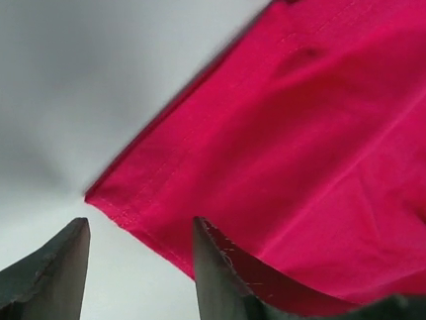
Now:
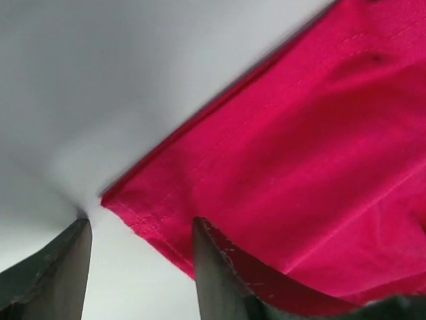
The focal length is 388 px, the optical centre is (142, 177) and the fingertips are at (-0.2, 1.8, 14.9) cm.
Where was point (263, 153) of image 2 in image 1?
[226, 144]
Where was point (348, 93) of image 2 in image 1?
[295, 86]
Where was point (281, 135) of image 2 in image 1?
[240, 127]
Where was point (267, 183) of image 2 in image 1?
[234, 173]
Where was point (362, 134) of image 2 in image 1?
[314, 121]
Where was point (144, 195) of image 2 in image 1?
[122, 189]
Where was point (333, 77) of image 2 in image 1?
[279, 73]
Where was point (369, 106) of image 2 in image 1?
[316, 95]
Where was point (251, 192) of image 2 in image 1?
[219, 181]
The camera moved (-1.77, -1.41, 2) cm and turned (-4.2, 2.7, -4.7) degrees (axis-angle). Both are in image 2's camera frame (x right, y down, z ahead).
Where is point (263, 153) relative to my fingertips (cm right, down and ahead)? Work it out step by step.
Same point in image 1: (226, 144)
Lens distortion: small
Corrected for the turn = (226, 144) rotated by (4.2, -2.7, 4.7) degrees = (211, 122)
Disparity in x = 211 - 263 = -52 px
Pixels from centre = 211 - 142 = 69 px
Depth = (focal length · move right - pixels from centre · move ahead) / disparity = (388 · (-1.77) - 69 · 2) / (-52) = (-686.76 - 138) / (-52) = -824.76 / (-52) = 15.9 cm
Right of the camera = (x - centre x) · depth / focal length = (263 - 142) · 15.9 / 388 = 5.0 cm
Down from the camera = (y - centre y) · depth / focal length = (153 - 177) · 15.9 / 388 = -1.0 cm
Offset = (right, down, depth) - fingertips = (5.0, -1.0, 15.9) - (-0.2, 1.8, 14.9) = (5.2, -2.8, 1.0) cm
If I closed now, would that point be between the fingertips? no
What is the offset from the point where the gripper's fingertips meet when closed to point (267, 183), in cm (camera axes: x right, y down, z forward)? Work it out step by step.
Same point in image 1: (234, 173)
Lens distortion: small
Corrected for the turn = (234, 173) rotated by (4.2, -2.7, 4.7) degrees = (216, 151)
Disparity in x = 216 - 267 = -51 px
Pixels from centre = 216 - 142 = 74 px
Depth = (focal length · move right - pixels from centre · move ahead) / disparity = (388 · (-1.77) - 74 · 2) / (-51) = (-686.76 - 148) / (-51) = -834.76 / (-51) = 16.4 cm
Right of the camera = (x - centre x) · depth / focal length = (267 - 142) · 16.4 / 388 = 5.3 cm
Down from the camera = (y - centre y) · depth / focal length = (183 - 177) · 16.4 / 388 = 0.3 cm
Offset = (right, down, depth) - fingertips = (5.3, 0.3, 16.4) - (-0.2, 1.8, 14.9) = (5.5, -1.5, 1.5) cm
If I closed now, would that point be between the fingertips? no
